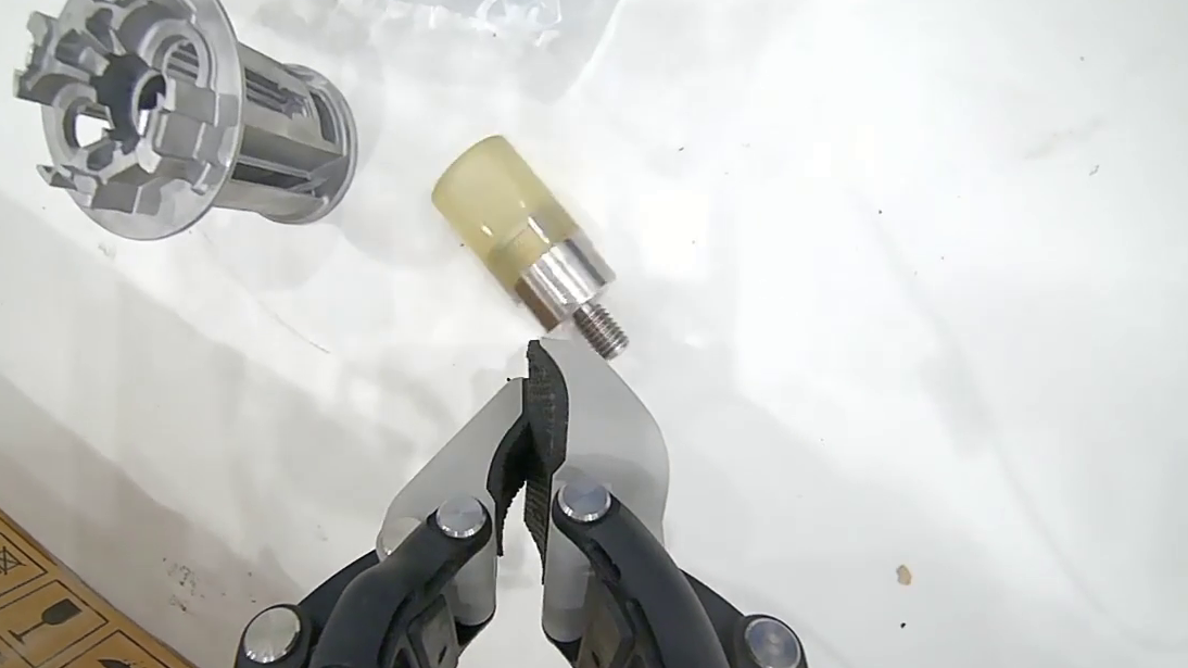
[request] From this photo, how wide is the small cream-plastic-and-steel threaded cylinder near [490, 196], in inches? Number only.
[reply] 0.9
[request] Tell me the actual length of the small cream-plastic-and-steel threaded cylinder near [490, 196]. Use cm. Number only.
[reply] 6.2
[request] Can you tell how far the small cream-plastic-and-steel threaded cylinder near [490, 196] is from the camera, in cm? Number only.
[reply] 12.8
